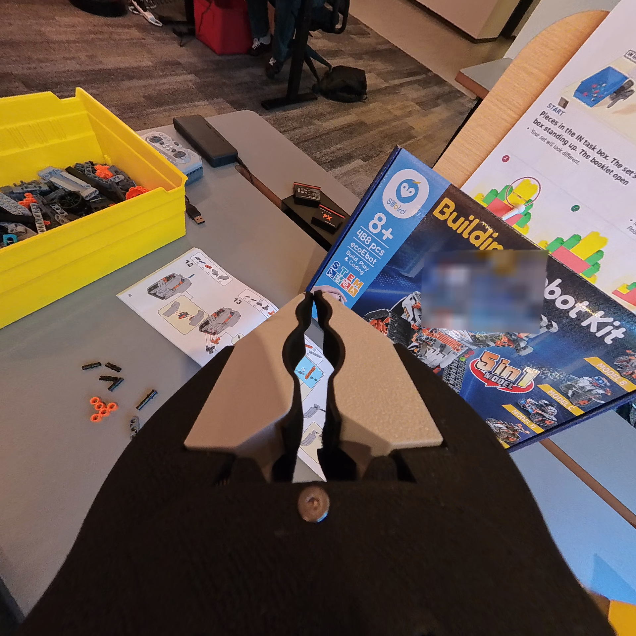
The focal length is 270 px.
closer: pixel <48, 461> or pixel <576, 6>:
Pixel <48, 461>
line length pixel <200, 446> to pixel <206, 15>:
10.4 feet
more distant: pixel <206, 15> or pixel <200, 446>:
Pixel <206, 15>
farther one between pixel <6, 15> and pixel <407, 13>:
Pixel <407, 13>
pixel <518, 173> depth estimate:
0.9 feet
